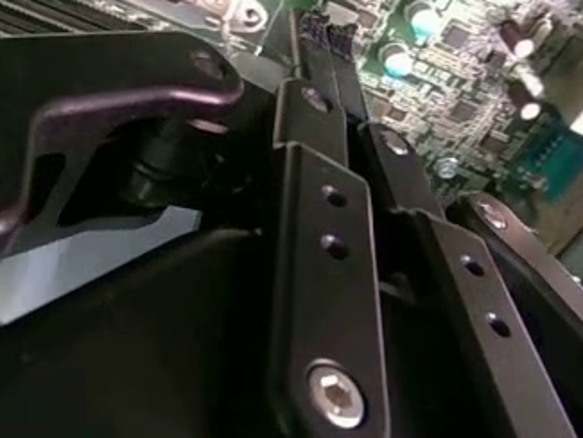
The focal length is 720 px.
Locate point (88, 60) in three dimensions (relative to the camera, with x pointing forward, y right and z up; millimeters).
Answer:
(99, -29, 23)

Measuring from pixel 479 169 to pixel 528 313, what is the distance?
135 mm

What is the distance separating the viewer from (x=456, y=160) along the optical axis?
241 millimetres

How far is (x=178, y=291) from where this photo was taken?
0.081 m

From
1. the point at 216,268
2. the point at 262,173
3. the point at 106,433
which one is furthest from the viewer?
the point at 262,173

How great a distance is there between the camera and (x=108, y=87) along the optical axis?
0.097 metres

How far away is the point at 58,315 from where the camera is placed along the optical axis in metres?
0.071

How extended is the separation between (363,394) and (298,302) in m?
0.012

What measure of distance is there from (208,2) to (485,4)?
0.080 meters

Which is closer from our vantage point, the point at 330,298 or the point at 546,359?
the point at 330,298

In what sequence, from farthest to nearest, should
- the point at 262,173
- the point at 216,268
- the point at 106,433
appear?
the point at 262,173 > the point at 216,268 > the point at 106,433

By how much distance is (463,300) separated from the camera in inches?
3.68

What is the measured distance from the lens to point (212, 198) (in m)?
0.118

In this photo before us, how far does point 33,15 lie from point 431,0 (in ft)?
0.379

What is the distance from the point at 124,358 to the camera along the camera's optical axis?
70mm

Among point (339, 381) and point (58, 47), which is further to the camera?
point (58, 47)

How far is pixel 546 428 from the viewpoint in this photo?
81 millimetres

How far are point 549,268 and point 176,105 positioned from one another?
0.068m

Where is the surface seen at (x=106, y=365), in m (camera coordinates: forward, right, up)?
(0.068, -0.018, -0.014)

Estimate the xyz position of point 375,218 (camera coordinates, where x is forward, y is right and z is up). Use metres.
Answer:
(0.116, 0.014, 0.000)

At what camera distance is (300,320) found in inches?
2.97

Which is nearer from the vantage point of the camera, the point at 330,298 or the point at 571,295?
the point at 330,298

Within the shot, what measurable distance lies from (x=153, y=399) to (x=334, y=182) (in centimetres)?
4.6
